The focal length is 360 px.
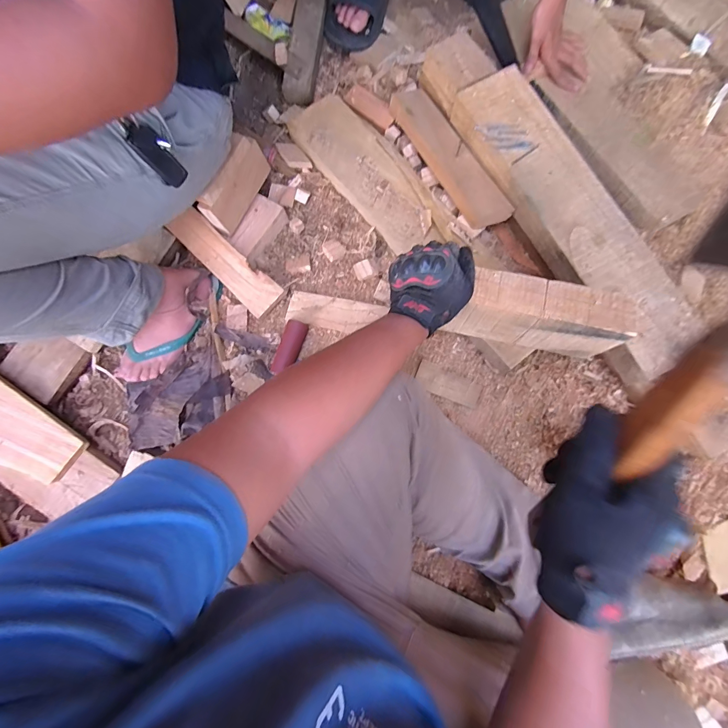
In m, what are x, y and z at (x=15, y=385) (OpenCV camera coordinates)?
(-0.651, 0.040, 0.664)

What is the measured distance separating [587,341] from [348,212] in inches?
18.77

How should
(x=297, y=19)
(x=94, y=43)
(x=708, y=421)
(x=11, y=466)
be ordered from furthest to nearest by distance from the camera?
1. (x=297, y=19)
2. (x=11, y=466)
3. (x=708, y=421)
4. (x=94, y=43)

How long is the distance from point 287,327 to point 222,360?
0.443 ft

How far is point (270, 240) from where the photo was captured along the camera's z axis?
0.704 meters

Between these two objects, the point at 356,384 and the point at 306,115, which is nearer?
the point at 356,384

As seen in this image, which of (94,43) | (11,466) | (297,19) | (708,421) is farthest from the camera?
(297,19)

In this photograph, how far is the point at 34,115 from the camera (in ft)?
0.942

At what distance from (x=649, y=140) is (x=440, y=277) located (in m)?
0.634

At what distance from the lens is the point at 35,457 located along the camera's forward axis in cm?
62.5

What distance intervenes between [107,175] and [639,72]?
3.235 feet

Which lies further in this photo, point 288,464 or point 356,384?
point 356,384

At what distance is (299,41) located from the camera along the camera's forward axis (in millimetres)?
731

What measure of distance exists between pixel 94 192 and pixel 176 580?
1.420 feet

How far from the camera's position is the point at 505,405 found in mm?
612

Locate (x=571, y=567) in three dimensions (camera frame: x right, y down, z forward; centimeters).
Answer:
(15.5, 15.2, 26.5)

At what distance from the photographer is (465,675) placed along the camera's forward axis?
40.1 centimetres

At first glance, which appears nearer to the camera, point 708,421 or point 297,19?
point 708,421

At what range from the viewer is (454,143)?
648 millimetres

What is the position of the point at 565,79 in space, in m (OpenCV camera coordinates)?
(0.392, -0.552, 0.690)

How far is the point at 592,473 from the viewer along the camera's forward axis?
0.256 metres

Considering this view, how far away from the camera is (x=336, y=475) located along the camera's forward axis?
430 millimetres

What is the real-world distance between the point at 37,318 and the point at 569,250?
752 mm
